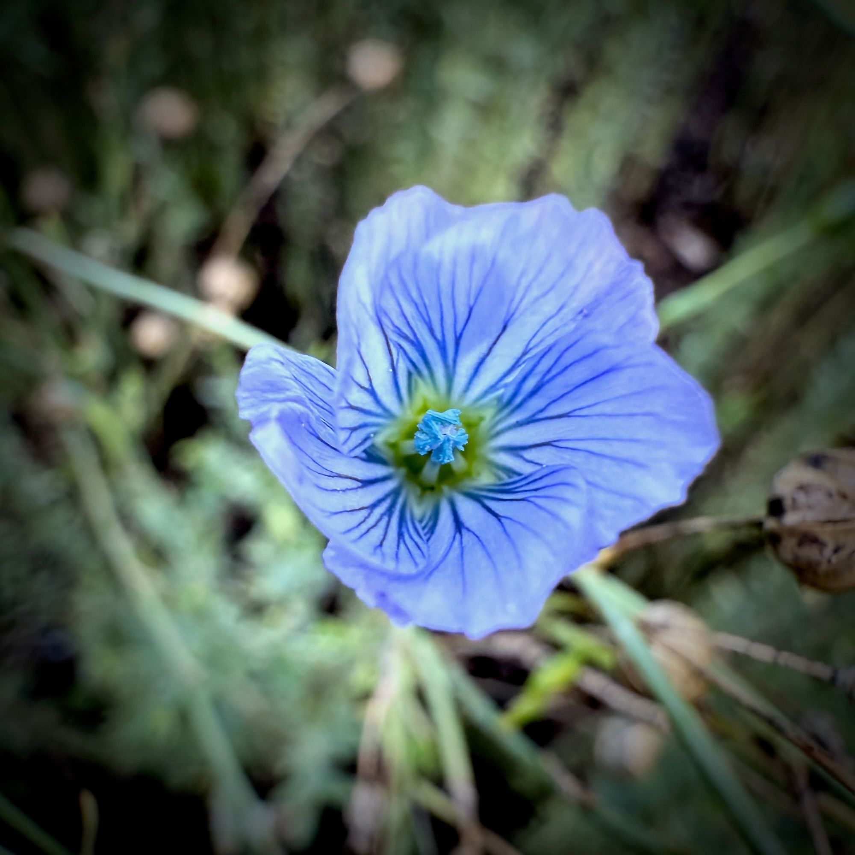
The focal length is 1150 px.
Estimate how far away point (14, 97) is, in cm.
10.3
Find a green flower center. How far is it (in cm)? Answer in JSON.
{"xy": [438, 444], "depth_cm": 6.8}
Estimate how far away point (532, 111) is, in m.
0.095
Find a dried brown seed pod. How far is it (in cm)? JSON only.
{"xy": [676, 646], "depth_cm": 7.5}
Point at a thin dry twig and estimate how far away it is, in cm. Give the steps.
Pixel: (277, 168)
Endpoints: (210, 255), (340, 86)
Apparent size = √((340 − 210)² + (255 − 86)²) = 213 px
Physical size ≈ 1.8 cm
Distance = focal length × physical size ÷ apparent size = 1150 × 1.8 ÷ 213 = 9.7 cm
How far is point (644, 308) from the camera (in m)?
0.060
